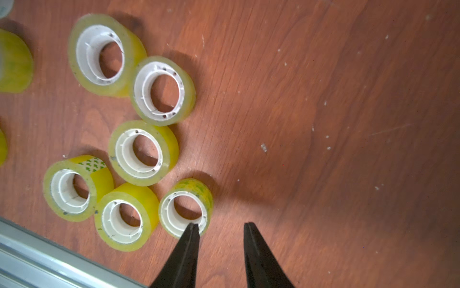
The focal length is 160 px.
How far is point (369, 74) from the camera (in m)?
0.108
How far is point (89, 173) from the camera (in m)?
0.123
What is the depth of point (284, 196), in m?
0.126
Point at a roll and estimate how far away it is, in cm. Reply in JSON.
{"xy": [74, 208], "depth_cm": 13.3}
